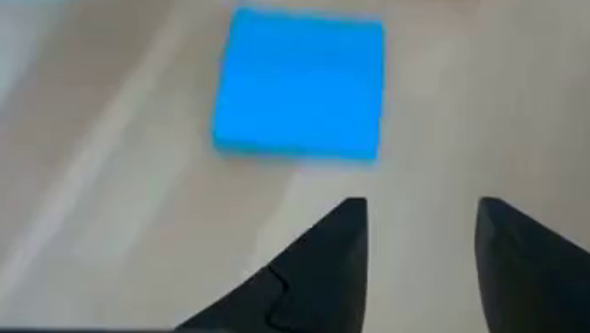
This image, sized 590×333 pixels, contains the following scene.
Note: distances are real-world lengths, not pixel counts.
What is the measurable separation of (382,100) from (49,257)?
0.530ft

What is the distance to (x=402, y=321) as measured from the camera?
0.24 metres

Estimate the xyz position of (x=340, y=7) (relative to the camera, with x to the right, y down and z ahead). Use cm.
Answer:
(2.4, -8.3, 28.7)

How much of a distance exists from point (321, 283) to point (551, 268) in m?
0.03

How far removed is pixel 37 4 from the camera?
29.5 centimetres

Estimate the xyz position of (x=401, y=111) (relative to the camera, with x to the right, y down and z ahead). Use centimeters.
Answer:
(5.2, -2.7, 26.8)

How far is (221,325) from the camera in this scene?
6.2 cm

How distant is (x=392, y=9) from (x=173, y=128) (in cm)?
12.6

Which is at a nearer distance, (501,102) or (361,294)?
(361,294)

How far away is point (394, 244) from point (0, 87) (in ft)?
0.65

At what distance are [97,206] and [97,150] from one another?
0.03 metres

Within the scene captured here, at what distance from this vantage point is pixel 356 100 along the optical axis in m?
0.26

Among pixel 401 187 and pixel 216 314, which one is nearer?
pixel 216 314

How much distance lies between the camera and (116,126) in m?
0.27

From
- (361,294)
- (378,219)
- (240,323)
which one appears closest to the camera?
(240,323)

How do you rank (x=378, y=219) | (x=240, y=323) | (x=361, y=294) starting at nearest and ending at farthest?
1. (x=240, y=323)
2. (x=361, y=294)
3. (x=378, y=219)

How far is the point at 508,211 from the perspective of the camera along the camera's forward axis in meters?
0.10

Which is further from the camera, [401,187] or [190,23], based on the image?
[190,23]

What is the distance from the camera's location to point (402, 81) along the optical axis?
0.895 feet

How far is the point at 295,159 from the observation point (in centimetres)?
26.4

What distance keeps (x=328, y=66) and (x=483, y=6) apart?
0.09 meters

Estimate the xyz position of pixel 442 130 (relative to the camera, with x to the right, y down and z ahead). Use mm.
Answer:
(72, -18, 264)

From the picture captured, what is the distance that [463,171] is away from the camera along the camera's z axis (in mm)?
258
